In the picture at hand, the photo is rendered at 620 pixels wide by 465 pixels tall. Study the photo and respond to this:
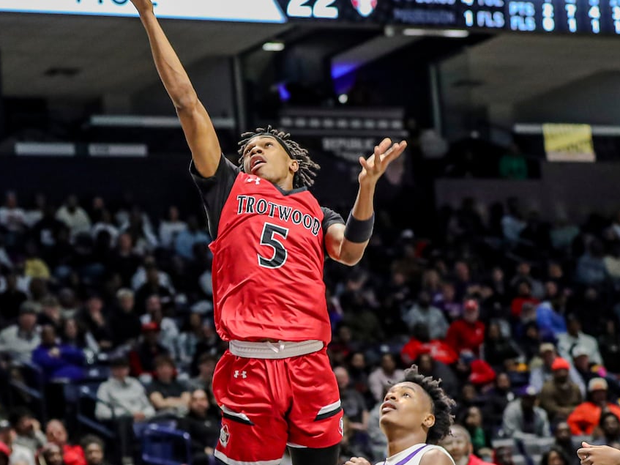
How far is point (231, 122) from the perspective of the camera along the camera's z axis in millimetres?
23216

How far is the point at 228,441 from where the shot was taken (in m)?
5.63

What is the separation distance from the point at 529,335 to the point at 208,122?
42.2ft

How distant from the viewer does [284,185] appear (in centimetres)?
592

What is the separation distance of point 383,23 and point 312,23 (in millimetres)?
1153

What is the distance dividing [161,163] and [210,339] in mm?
7278

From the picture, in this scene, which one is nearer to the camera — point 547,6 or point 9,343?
point 9,343

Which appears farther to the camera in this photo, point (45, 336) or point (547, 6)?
point (547, 6)

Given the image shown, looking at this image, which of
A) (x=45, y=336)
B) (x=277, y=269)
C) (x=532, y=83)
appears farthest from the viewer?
(x=532, y=83)

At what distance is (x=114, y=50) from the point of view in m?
22.3

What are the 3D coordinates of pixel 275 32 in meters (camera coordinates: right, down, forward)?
(-0.51, -2.95, 21.96)

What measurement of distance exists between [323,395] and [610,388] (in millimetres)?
12121

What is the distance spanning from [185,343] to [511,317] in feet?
15.8

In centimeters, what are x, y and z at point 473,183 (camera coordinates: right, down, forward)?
(264, -79, 2405)

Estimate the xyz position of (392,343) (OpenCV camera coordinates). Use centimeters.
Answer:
(98, 130, 1746)

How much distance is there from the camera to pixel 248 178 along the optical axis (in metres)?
5.84

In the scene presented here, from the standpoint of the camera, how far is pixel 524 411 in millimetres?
15261

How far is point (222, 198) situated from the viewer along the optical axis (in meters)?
5.82

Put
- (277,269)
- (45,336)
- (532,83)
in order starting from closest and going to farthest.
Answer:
(277,269) < (45,336) < (532,83)

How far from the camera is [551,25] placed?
64.2 feet

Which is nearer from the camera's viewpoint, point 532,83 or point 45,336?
point 45,336

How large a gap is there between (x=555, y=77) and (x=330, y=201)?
612cm

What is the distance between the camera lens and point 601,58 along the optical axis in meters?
26.0
